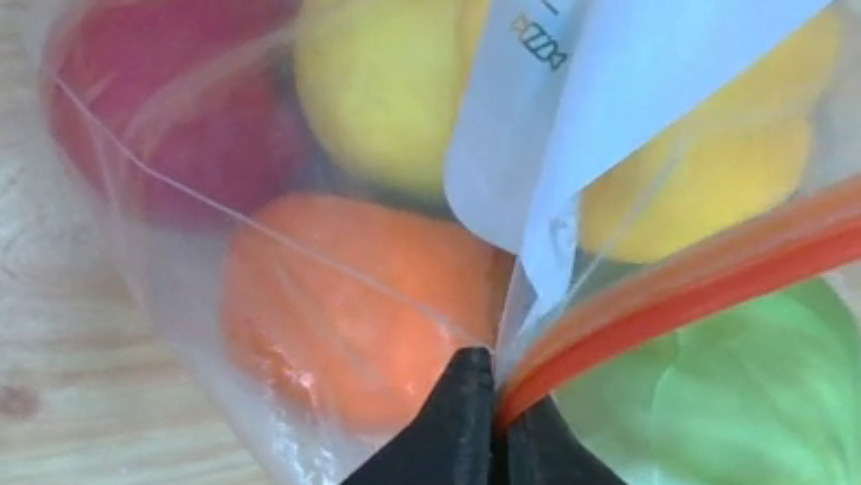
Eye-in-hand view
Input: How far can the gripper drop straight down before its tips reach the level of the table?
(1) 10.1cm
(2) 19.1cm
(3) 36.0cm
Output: (2) 19.1cm
